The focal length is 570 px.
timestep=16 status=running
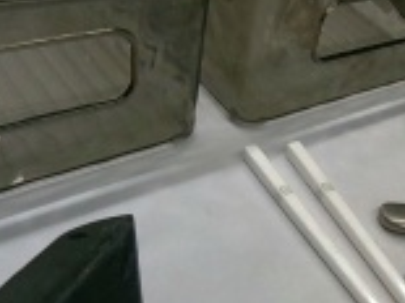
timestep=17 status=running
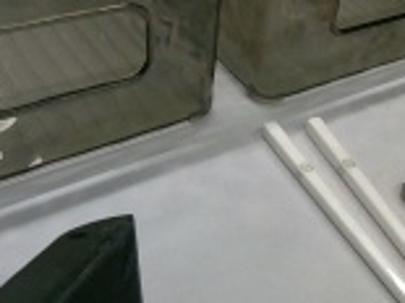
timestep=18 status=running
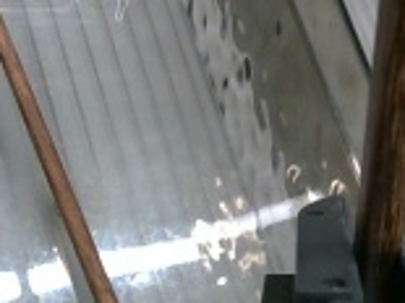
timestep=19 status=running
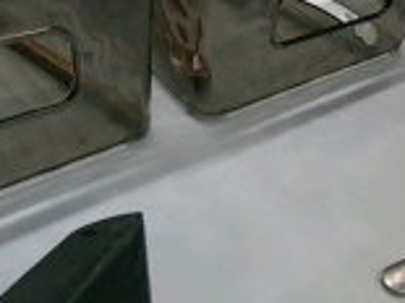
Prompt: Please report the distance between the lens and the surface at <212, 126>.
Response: about 26.6 cm

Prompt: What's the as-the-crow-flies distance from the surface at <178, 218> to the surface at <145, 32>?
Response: about 7.0 cm

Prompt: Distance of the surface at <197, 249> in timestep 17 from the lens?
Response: about 20.8 cm

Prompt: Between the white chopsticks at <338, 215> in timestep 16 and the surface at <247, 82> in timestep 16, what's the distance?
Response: about 7.4 cm

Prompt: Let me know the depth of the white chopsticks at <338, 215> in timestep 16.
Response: about 23.9 cm

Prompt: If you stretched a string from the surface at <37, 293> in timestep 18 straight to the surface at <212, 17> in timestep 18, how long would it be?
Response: about 13.6 cm

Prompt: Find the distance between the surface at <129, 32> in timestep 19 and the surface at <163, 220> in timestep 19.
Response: about 6.9 cm

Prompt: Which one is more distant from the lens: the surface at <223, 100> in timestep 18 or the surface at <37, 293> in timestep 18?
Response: the surface at <223, 100> in timestep 18

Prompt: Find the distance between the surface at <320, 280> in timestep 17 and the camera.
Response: about 19.9 cm

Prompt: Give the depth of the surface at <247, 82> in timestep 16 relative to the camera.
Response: about 26.4 cm

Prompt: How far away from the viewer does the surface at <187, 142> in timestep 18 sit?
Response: about 24.9 cm

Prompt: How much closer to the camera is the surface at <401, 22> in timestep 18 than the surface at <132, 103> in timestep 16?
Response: 17.2 cm

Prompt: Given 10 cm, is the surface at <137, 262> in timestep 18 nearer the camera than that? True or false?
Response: false

